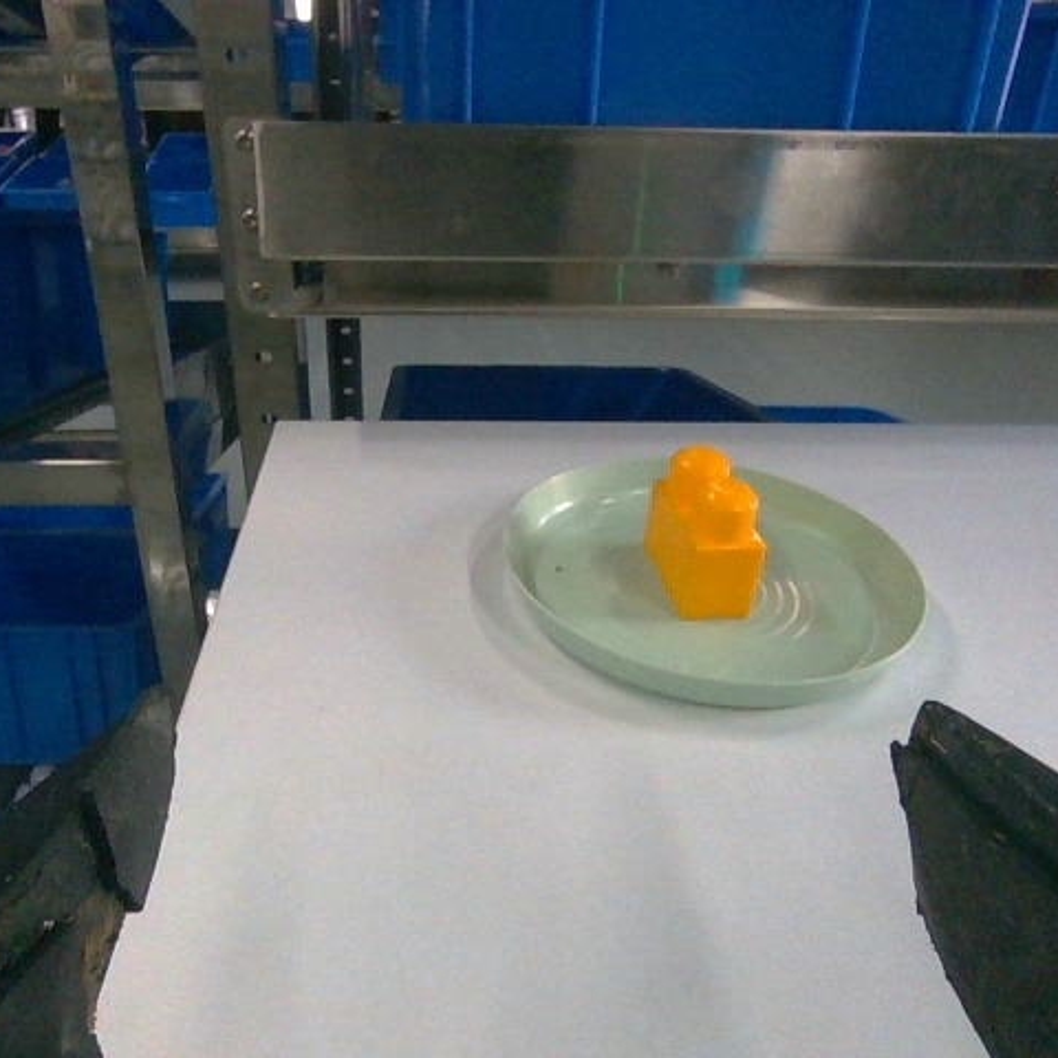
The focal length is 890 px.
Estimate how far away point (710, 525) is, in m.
0.37
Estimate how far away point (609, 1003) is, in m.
0.24
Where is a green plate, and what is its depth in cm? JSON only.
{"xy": [840, 605], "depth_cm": 39.1}
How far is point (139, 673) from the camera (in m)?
0.93
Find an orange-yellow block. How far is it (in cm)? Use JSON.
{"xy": [704, 545], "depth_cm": 36.4}
